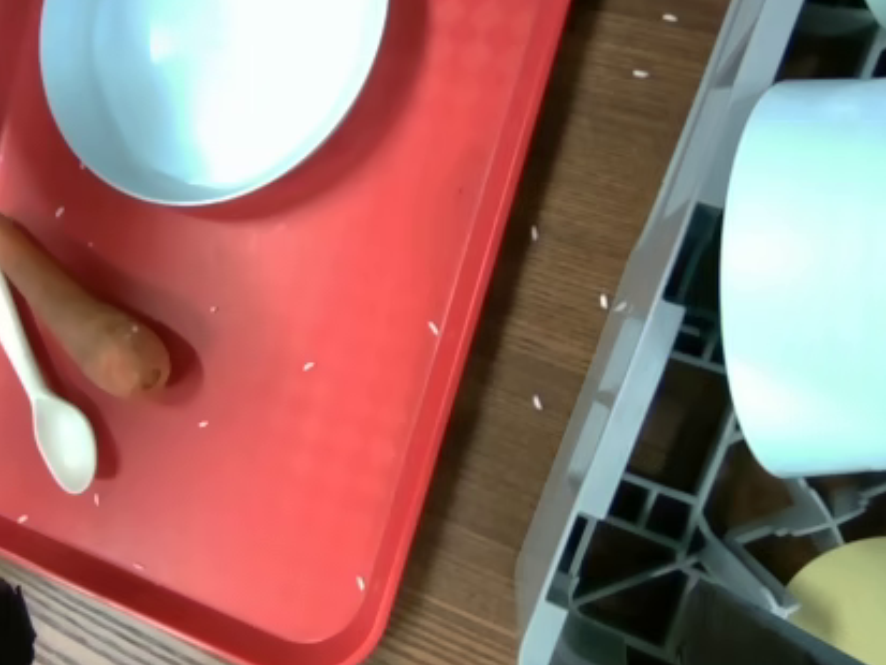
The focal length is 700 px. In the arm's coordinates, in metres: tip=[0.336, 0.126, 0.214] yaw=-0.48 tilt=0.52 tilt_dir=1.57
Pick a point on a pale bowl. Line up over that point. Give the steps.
Pale bowl: at (861, 277)
Where the gripper would land: (477, 455)
Gap right in the image ≈ 0.097 m
Gap up in the image ≈ 0.058 m
Image right, in the arm's axes = (cos(yaw), sin(yaw)) = (cos(-0.48), sin(-0.48)) = (0.887, -0.462)
Image up, in the arm's axes = (-sin(yaw), cos(yaw)) = (0.462, 0.887)
Move = gap right × image right + gap up × image up = 0.097 × (0.887, -0.462) + 0.058 × (0.462, 0.887) = (0.113, 0.007) m
New position = tip + move = (0.336, 0.126) + (0.113, 0.007) = (0.449, 0.133) m
Length of the move = √(0.113² + 0.007²) = 0.113 m
Already lined up (within 0.02 m)? 0.113 ≥ 0.02, so no
